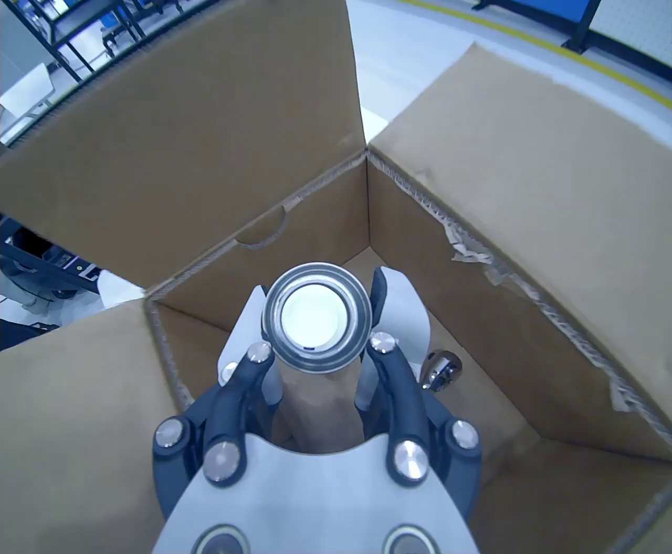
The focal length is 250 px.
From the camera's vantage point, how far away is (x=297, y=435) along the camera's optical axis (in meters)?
0.29

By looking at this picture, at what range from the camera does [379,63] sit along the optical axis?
1.46 meters

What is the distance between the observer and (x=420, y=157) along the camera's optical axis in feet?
0.63

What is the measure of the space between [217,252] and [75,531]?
0.19 meters

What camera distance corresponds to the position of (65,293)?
1245 millimetres

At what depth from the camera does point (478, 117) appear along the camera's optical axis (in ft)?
0.58

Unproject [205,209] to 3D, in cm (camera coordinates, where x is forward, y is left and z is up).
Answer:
(18.0, 8.9, 5.3)

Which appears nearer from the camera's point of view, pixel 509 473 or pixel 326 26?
pixel 326 26

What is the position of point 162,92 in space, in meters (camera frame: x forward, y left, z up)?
(0.119, 0.084, 0.097)

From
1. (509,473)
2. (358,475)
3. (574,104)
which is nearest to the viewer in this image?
(358,475)

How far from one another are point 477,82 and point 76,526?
0.39 metres

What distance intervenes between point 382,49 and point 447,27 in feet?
1.63

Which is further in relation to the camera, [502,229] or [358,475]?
[502,229]

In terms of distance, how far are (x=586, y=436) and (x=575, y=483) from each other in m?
0.04

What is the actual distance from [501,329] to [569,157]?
0.13 m

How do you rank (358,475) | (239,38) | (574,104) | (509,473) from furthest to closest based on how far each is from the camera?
(509,473) > (574,104) > (239,38) > (358,475)

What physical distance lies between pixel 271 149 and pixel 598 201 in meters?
0.21

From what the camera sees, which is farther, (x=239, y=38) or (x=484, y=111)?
(x=484, y=111)

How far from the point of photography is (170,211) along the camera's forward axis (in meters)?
0.17

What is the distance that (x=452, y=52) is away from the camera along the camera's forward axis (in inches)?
55.62

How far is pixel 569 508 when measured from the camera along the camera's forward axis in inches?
6.04

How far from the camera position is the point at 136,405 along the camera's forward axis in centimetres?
16.5

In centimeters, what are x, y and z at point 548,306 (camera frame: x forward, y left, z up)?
(14.7, -13.2, -1.4)
